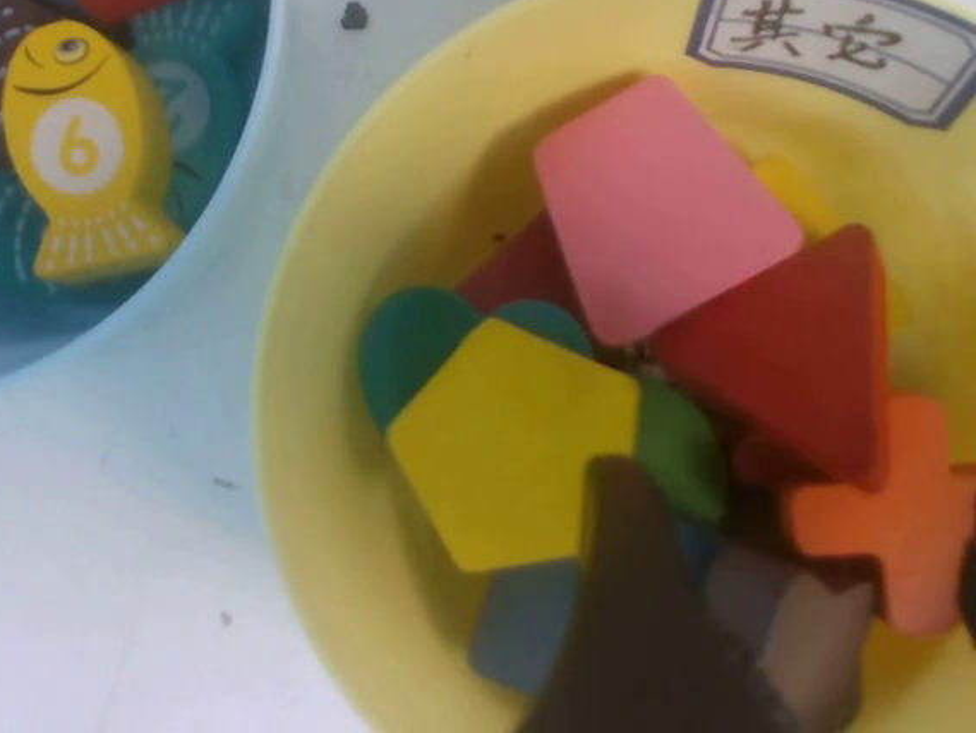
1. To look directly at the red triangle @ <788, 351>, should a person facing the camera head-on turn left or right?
left
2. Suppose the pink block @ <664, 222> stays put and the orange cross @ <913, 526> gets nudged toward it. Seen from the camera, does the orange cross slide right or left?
left
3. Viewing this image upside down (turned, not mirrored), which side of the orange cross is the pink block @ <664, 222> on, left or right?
right
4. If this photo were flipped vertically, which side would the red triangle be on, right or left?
right
